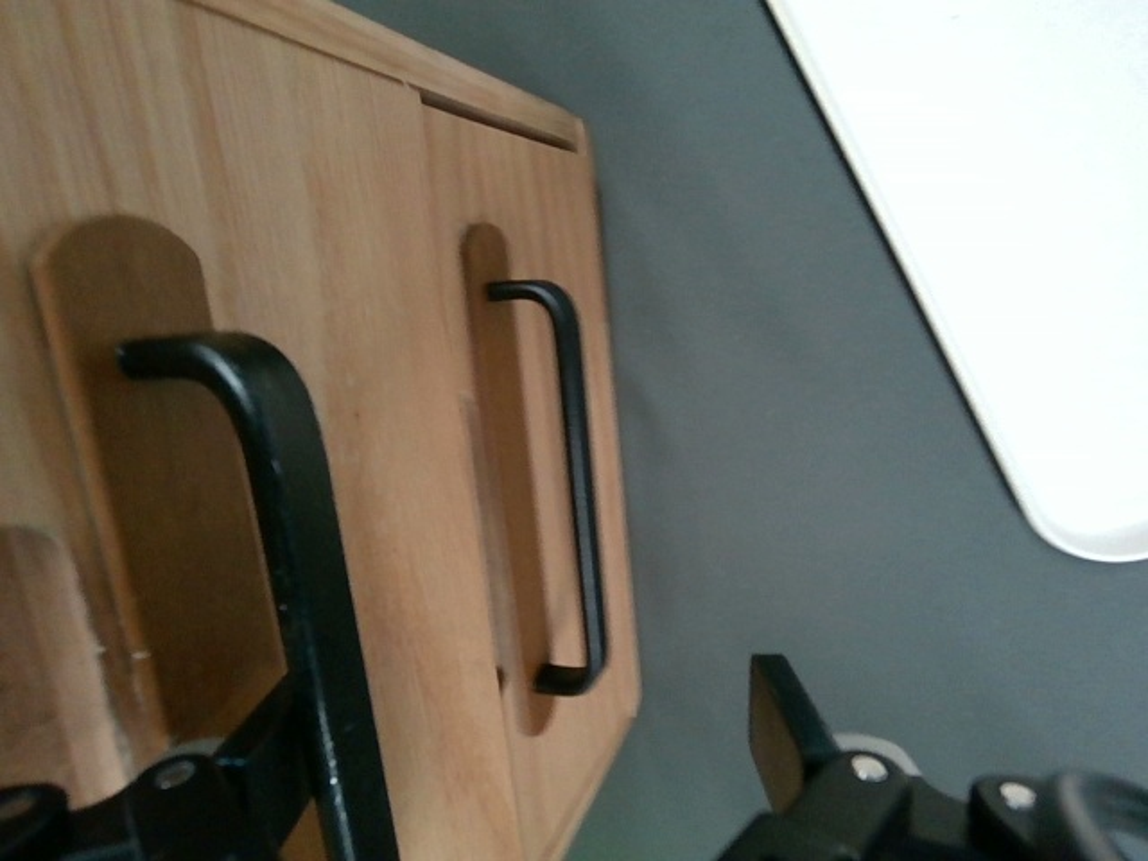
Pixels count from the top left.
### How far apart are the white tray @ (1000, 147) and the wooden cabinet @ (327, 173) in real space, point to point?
28 cm

